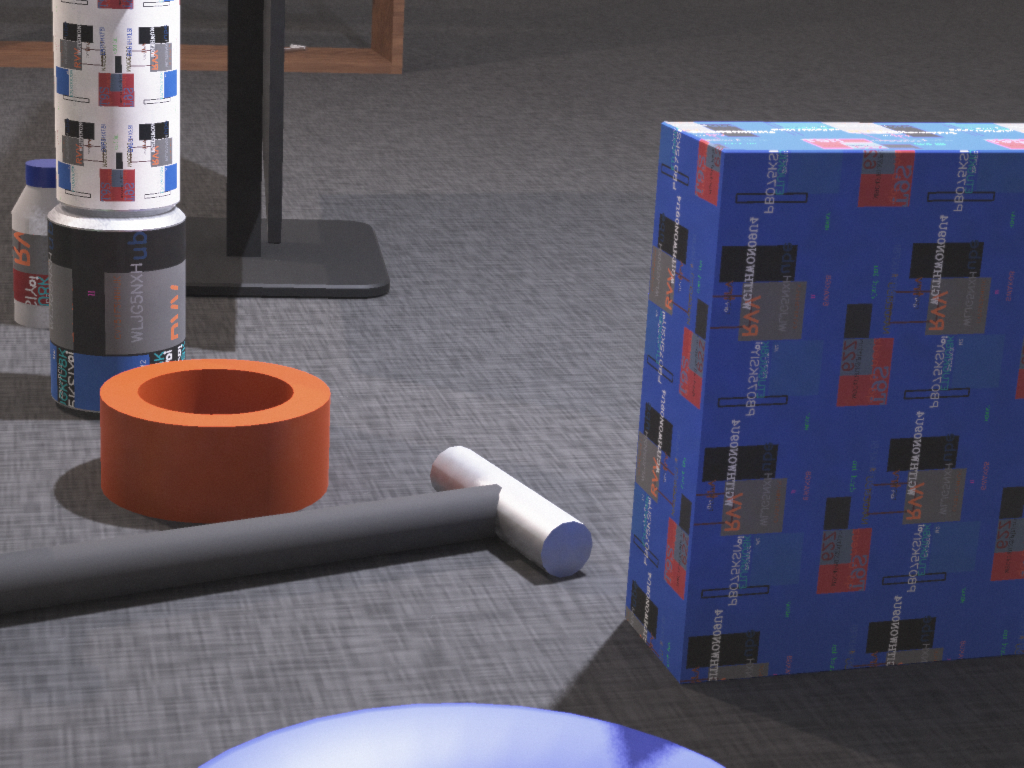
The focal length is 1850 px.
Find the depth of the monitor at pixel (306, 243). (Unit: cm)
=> 140.4 cm.
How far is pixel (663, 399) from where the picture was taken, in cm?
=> 73.7 cm.
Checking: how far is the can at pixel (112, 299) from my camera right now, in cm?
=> 98.9 cm.
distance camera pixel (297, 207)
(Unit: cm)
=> 157.9 cm.
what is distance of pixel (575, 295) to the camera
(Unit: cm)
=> 133.2 cm.
